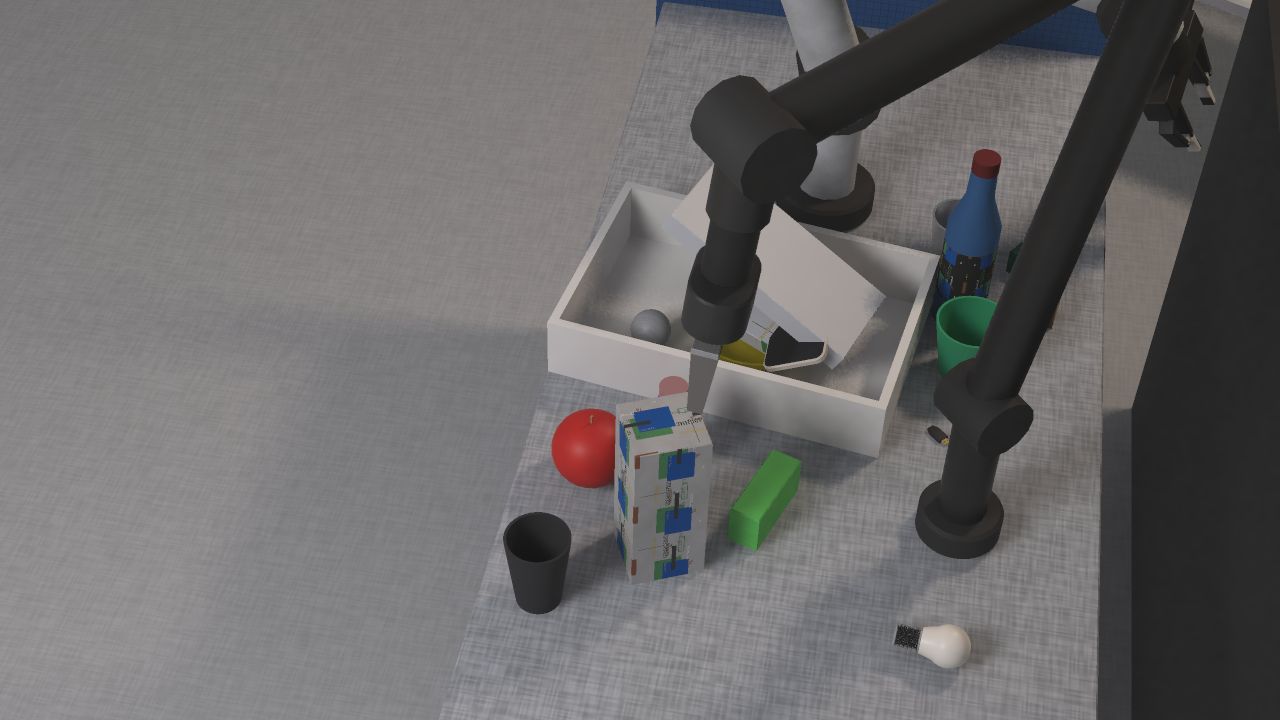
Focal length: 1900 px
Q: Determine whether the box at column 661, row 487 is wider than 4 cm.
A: Yes.
